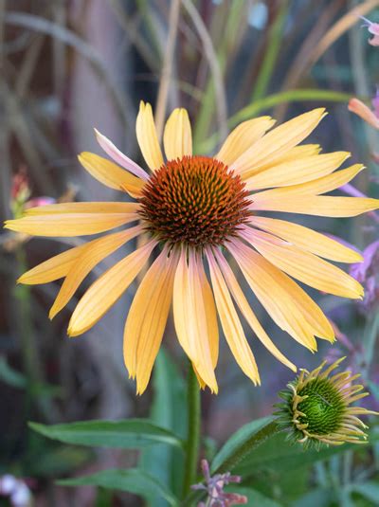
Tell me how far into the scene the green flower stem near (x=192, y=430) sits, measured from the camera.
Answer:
260 mm, roughly.
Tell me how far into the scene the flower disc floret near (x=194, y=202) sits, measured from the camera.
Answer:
271 mm, roughly.
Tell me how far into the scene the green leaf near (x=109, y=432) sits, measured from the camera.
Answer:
272 mm, roughly.
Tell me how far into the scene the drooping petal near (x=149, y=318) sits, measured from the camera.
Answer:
240 mm, roughly.
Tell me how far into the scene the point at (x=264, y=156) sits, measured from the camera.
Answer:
265 mm, roughly.
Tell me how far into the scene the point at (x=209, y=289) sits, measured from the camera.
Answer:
249 mm, roughly.
